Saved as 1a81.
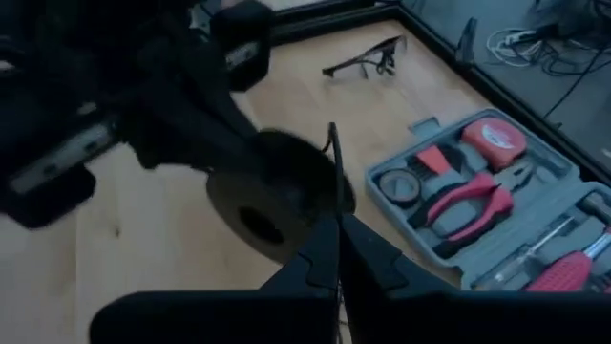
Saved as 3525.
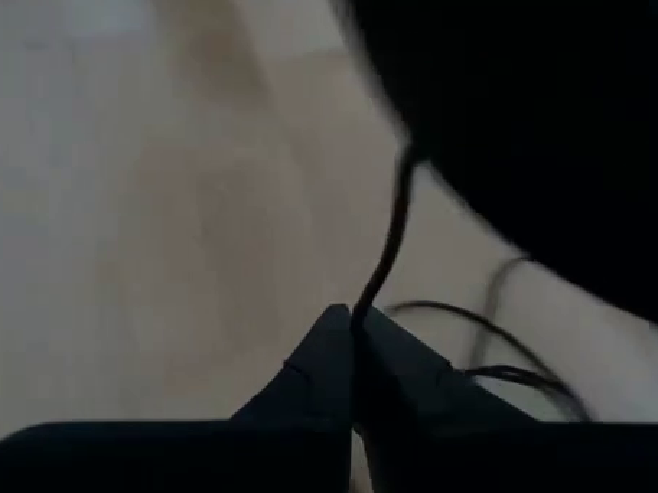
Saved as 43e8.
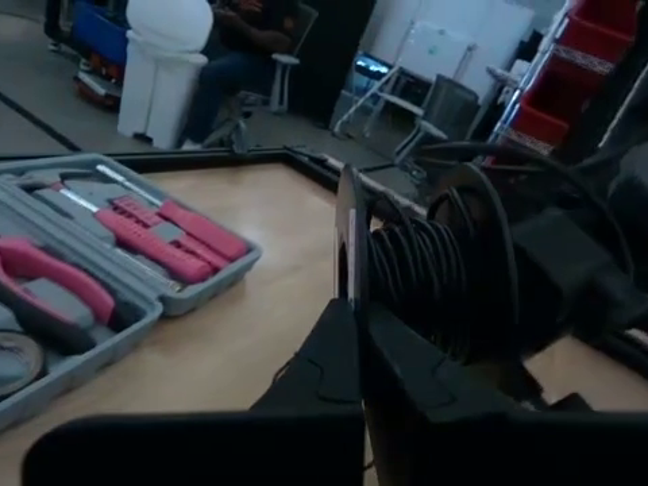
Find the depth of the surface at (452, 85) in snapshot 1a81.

43.9 centimeters

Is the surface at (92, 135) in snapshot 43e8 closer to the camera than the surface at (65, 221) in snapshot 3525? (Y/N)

N

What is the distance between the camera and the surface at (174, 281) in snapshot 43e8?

31.1 centimeters

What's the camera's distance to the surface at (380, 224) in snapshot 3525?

19.2 centimeters

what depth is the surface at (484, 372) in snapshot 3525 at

17.1 centimeters

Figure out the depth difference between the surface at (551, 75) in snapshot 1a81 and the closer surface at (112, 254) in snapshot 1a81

146.1 centimeters

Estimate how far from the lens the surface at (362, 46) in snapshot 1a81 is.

49.3 centimeters

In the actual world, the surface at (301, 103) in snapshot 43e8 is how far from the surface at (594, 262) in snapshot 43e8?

393.4 centimeters

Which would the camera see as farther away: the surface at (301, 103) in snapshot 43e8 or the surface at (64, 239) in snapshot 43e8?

the surface at (301, 103) in snapshot 43e8

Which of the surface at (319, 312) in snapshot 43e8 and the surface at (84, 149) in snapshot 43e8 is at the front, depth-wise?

the surface at (319, 312) in snapshot 43e8

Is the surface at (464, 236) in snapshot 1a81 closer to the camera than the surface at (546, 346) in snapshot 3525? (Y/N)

N

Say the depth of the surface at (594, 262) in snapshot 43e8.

21.4 centimeters

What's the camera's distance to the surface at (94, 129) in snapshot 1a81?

15.6 centimeters

